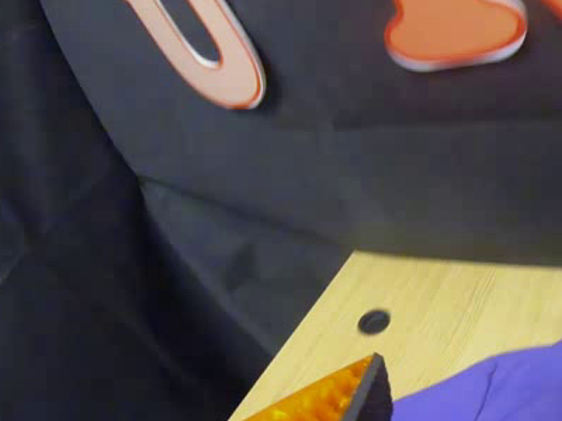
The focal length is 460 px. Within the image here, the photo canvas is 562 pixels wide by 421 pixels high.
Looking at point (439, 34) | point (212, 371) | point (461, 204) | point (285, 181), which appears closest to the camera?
point (439, 34)

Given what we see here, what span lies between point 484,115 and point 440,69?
68 mm

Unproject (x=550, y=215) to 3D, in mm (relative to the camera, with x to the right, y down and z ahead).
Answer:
(305, 10, 450)

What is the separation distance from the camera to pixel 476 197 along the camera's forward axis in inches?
19.40

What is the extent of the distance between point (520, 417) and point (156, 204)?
33.38 inches

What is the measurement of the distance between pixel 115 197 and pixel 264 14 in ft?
2.309

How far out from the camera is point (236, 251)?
37.31 inches

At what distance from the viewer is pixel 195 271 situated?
3.371 ft

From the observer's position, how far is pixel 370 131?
19.49 inches

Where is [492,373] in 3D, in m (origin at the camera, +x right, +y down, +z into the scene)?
(0.249, 0.246, 0.500)

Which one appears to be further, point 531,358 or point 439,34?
point 531,358

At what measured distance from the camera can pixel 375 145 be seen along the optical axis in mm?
509

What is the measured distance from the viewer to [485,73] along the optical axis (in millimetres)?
341

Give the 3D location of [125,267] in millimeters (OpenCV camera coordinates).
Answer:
(-377, 148, 1017)

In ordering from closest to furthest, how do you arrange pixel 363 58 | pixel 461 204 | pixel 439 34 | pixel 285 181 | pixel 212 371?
pixel 439 34 < pixel 363 58 < pixel 461 204 < pixel 285 181 < pixel 212 371

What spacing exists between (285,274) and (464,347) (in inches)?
15.65

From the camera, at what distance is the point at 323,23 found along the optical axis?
401mm

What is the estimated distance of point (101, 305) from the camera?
0.961m

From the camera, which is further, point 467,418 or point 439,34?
point 467,418

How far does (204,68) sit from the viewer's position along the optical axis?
55.0 cm

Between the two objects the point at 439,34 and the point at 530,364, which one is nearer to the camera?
the point at 439,34

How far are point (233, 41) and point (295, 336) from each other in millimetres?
551

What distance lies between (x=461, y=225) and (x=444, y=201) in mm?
57
